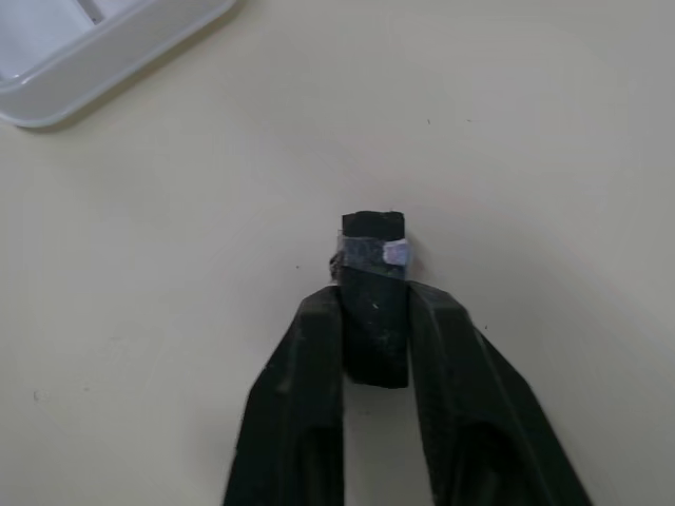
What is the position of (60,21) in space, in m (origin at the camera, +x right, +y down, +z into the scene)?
(-0.081, -0.069, 0.122)

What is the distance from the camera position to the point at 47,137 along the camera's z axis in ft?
0.39

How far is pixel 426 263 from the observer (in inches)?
4.28

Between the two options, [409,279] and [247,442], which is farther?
[409,279]

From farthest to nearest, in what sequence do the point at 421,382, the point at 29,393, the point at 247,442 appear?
the point at 29,393, the point at 421,382, the point at 247,442

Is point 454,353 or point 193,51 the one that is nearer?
point 454,353

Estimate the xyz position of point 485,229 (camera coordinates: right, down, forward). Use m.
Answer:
(0.040, -0.006, 0.110)

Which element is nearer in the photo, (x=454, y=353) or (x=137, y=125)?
(x=454, y=353)

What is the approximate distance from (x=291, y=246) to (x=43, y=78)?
0.09 m

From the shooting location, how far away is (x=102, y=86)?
0.12m

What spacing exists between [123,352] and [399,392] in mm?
70

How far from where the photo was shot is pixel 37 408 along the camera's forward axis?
103mm

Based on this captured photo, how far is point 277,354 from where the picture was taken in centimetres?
7.1

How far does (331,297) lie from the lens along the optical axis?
88 millimetres

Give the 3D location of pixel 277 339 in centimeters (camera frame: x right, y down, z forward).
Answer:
(-1.4, 2.2, 10.5)

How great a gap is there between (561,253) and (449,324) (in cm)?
5.3

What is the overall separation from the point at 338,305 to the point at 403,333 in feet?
0.05

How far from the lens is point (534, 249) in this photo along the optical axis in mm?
108

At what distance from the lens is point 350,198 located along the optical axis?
113 mm

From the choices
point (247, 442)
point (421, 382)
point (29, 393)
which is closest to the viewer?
point (247, 442)

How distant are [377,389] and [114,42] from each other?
0.399ft

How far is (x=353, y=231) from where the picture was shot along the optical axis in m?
0.09

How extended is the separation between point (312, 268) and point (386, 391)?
0.04 meters
